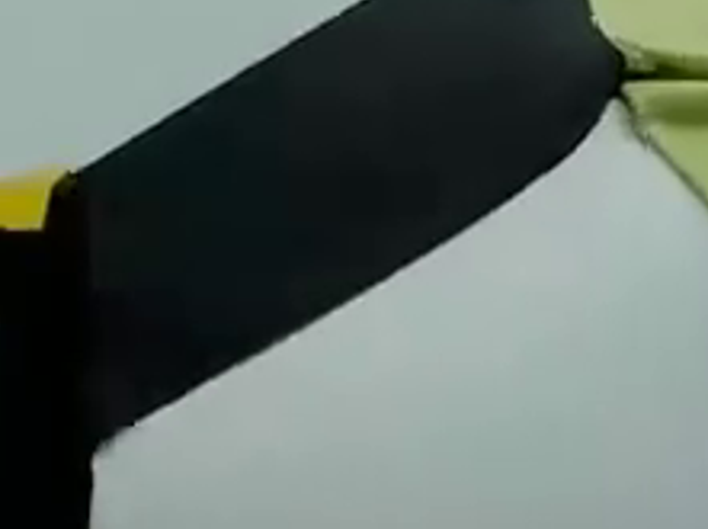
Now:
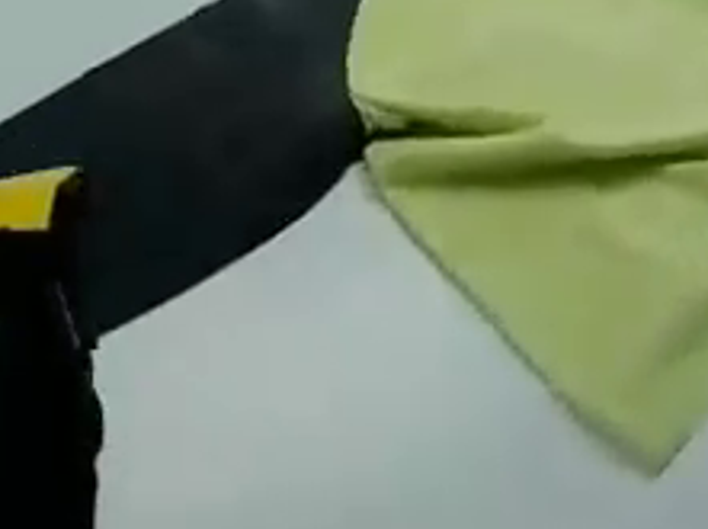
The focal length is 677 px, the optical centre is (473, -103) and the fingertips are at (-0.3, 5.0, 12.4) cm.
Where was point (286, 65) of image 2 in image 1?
[544, 10]
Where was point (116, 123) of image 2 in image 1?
[395, 56]
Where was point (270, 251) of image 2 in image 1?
[556, 174]
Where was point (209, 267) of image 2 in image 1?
[506, 190]
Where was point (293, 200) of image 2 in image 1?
[573, 129]
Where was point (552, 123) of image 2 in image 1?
out of view
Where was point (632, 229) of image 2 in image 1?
out of view
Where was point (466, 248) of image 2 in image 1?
out of view
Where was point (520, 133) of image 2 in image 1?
out of view
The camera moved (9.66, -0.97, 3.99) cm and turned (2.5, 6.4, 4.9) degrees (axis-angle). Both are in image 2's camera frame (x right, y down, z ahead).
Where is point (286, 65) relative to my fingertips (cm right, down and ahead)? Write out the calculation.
Same point in image 1: (544, 10)
Lens distortion: small
With the camera's turn undone = (544, 10) rotated by (-2.5, -6.4, -4.9) degrees = (479, 37)
Shift in x = 479 - 286 = 193 px
Pixels from centre = 479 - 473 = 6 px
Depth = (focal length * move right - pixels from centre * move ahead) / shift = (677 * 9.66 - 6 * 3.99) / 193 = (6539.82 - 23.94) / 193 = 6515.88 / 193 = 33.8 cm
Right of the camera: about -9.8 cm
Down from the camera: about 8.8 cm
Offset = (right, down, depth) - fingertips = (-9.8, 8.8, 33.8) - (-0.3, 5.0, 12.4) = (-9.5, 3.8, 21.4) cm
Between the fingers? no
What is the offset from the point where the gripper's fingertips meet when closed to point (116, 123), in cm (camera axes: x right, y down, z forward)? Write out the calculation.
Same point in image 1: (395, 56)
Lens distortion: too large to triangulate
Estimated depth: about 26.5 cm
Right of the camera: about -16.3 cm
Down from the camera: about 10.3 cm
Offset = (right, down, depth) - fingertips = (-16.3, 10.3, 26.5) - (-0.3, 5.0, 12.4) = (-16.0, 5.3, 14.1) cm
Between the fingers? no
